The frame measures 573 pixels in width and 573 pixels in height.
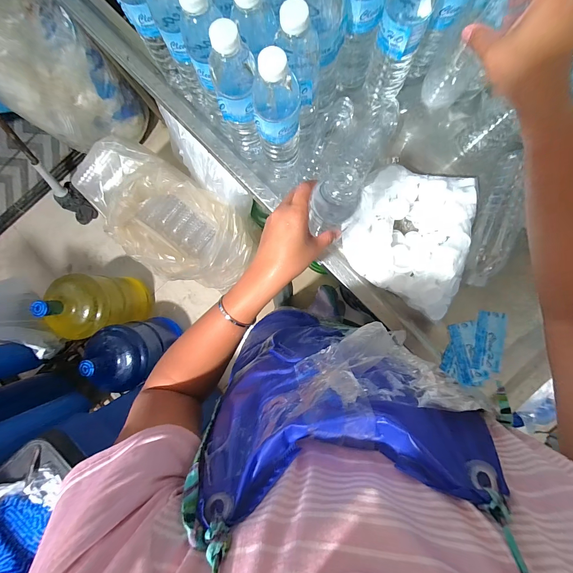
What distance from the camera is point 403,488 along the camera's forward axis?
0.172 m

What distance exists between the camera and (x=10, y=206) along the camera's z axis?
58.11 inches

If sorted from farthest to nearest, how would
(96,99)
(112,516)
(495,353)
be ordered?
(96,99) > (495,353) > (112,516)

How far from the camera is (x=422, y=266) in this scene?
1.410 ft

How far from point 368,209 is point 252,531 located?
412 millimetres

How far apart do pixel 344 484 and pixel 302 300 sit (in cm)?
111.1

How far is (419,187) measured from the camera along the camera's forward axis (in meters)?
0.449

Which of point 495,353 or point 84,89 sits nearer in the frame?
point 495,353

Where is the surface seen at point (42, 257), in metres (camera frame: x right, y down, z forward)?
(-1.258, -0.147, 1.414)

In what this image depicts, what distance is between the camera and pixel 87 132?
118.3cm

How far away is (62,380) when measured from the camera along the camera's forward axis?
1357 mm

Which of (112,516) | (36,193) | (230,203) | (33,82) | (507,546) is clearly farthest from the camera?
(36,193)

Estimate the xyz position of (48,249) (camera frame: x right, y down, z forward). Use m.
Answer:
(-1.225, -0.191, 1.416)

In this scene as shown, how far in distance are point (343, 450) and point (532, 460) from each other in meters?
0.124

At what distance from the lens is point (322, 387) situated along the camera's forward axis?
214mm

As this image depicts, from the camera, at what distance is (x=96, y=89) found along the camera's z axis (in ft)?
3.434

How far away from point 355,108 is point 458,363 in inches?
18.51

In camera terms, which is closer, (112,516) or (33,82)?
(112,516)

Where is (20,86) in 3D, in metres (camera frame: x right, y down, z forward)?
(-0.913, -0.687, 0.944)

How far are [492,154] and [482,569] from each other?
52.5 centimetres

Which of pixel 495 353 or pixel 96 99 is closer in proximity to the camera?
pixel 495 353

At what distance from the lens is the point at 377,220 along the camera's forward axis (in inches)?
17.12

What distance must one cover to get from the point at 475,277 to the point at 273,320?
386mm
